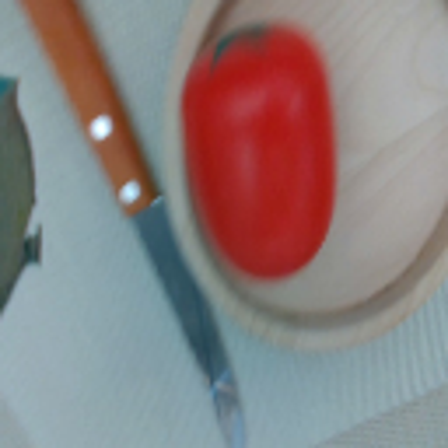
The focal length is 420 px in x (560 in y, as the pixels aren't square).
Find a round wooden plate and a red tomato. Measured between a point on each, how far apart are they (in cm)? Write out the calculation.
Round wooden plate: pixel (393, 264), depth ≈ 18.4 cm
Red tomato: pixel (257, 148), depth ≈ 14.3 cm
Offset in the image plane ≈ 6.9 cm
Depth offset = 18.4 - 14.3 = 4.1 cm
Straight-line distance = √(offset in the image plane² + depth offset²) = √(6.9² + 4.1²) = 8.0 cm
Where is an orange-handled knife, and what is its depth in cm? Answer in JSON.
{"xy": [106, 131], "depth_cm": 17.1}
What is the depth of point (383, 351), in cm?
20.3
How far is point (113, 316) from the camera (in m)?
0.205
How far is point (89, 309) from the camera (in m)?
0.205
